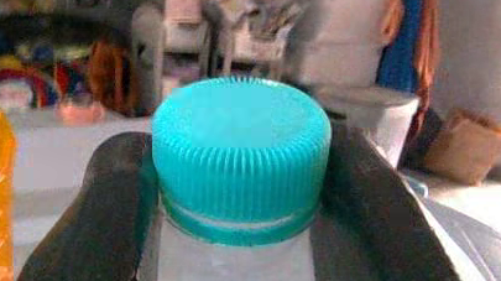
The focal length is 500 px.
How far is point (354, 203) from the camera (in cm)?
7.3
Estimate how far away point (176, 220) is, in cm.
8.3
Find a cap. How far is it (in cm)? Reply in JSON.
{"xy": [241, 156], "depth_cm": 7.4}
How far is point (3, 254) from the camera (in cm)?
21.3
